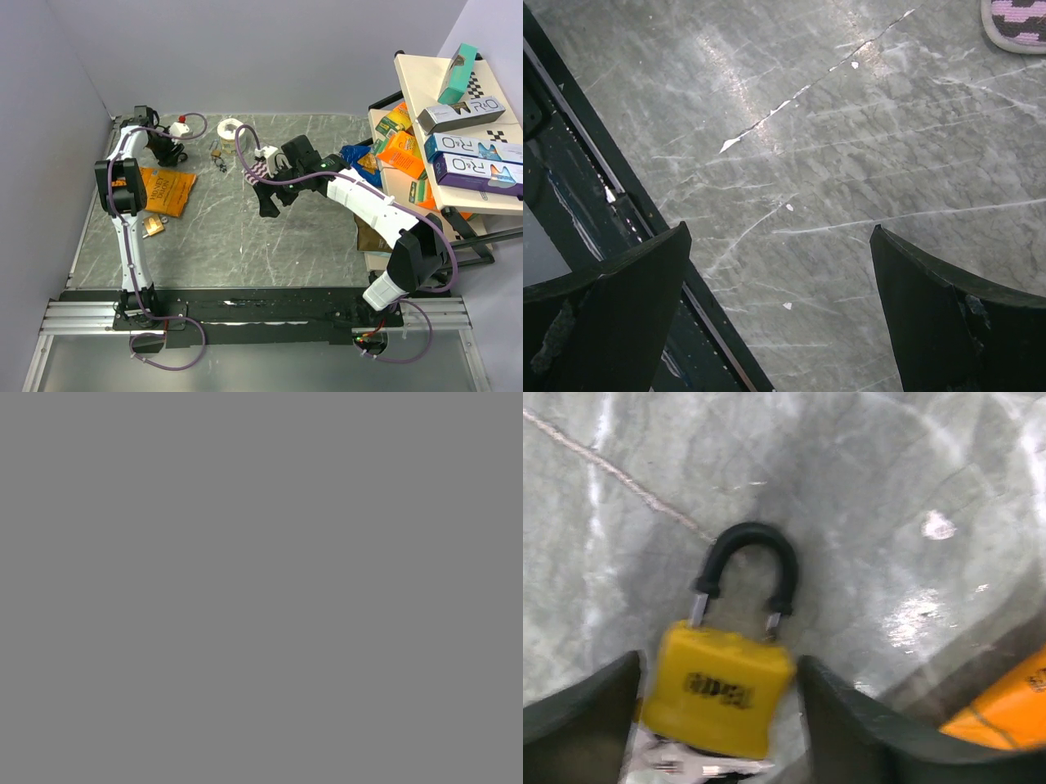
How far are the tips of the gripper jaws from the silver key at x=680, y=764? Answer: 38 millimetres
How far is the yellow padlock at x=715, y=691 from the end of the gripper fingers? Answer: 22 millimetres
